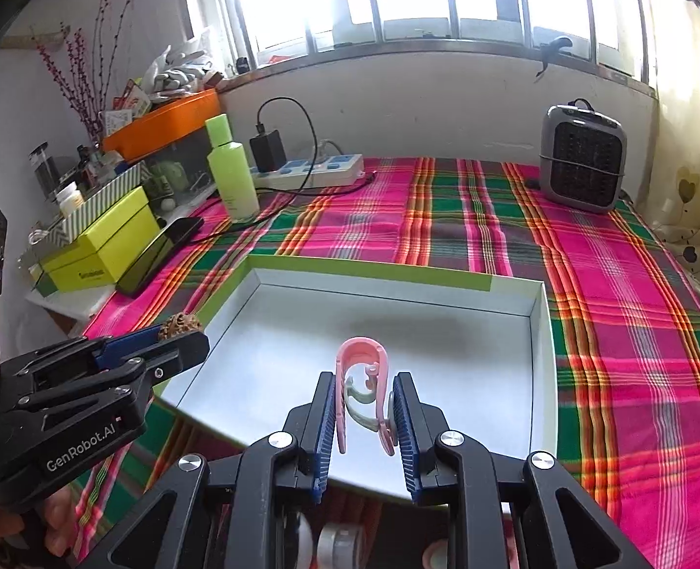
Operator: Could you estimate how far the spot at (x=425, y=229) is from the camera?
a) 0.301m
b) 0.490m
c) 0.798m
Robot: a
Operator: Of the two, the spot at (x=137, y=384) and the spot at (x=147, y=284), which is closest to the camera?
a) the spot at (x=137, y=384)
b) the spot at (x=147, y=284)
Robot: a
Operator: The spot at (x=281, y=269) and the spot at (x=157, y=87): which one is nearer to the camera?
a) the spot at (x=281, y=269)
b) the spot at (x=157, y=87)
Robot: a
